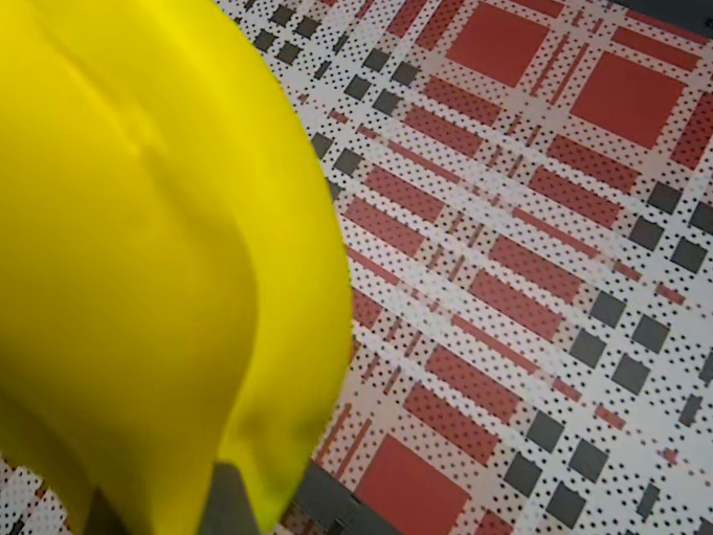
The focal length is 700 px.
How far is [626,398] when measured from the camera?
0.611m

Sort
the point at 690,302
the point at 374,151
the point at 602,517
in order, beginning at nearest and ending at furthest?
1. the point at 602,517
2. the point at 690,302
3. the point at 374,151

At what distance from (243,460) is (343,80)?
0.634 meters

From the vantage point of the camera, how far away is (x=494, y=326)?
2.056 ft

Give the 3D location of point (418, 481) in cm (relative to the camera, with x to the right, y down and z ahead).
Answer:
(3.6, 14.4, 59.7)

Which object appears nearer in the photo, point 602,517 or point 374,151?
point 602,517

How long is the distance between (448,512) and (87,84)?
1.844 feet

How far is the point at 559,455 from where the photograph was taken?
1.975ft

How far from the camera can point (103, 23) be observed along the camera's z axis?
0.068m

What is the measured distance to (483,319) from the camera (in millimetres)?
628

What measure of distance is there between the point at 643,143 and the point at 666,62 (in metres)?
0.078

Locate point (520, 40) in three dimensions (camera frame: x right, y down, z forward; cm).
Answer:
(14.6, -20.1, 69.8)

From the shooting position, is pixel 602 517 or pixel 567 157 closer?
pixel 602 517

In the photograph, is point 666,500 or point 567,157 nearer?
point 666,500

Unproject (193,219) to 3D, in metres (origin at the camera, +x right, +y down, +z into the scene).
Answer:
(-0.017, -0.005, 0.074)

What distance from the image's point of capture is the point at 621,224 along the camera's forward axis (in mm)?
648

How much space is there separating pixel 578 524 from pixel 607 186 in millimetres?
243

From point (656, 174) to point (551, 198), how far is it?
82 millimetres

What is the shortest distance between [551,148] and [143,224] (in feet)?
2.070

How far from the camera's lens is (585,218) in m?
0.650

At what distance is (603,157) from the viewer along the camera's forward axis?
0.664m

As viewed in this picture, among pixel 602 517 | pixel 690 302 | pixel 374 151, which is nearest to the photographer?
pixel 602 517

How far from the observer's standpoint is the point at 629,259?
639 mm
